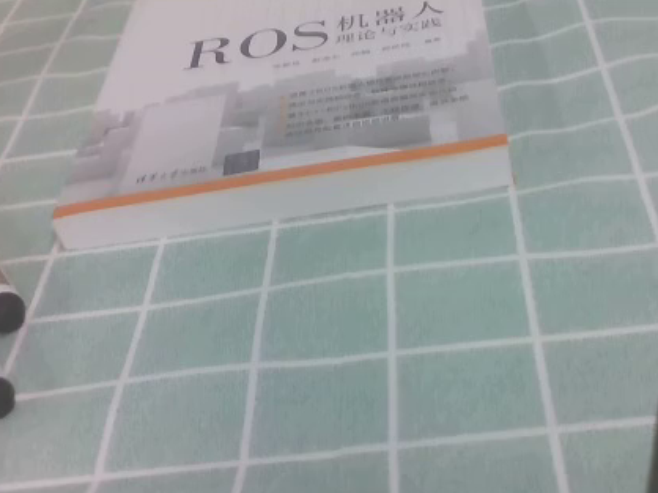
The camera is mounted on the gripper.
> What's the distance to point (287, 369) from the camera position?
Approx. 32.1 centimeters
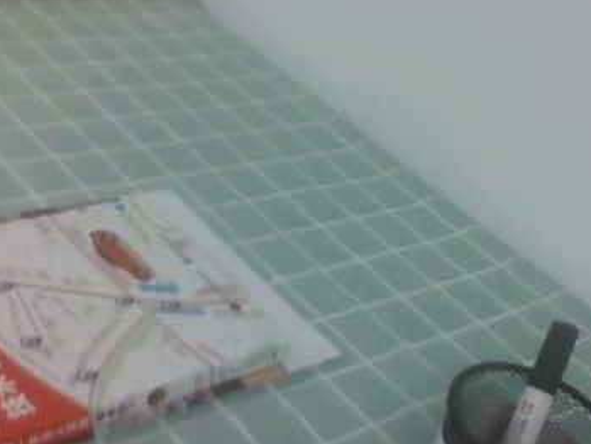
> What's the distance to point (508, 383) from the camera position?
Approx. 51.5 centimeters
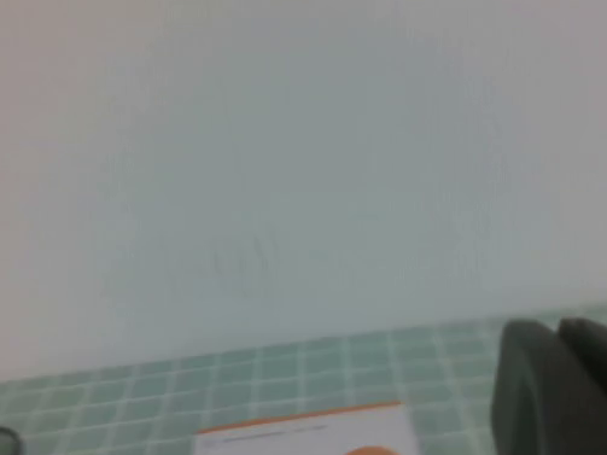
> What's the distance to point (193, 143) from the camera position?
Approx. 70.9 centimeters
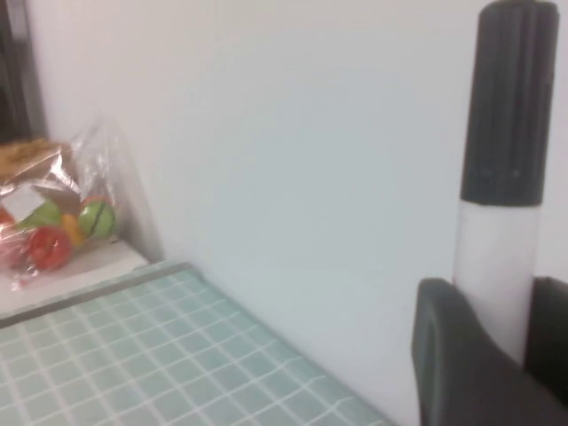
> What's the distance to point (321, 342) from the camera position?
Approx. 65.0 centimeters
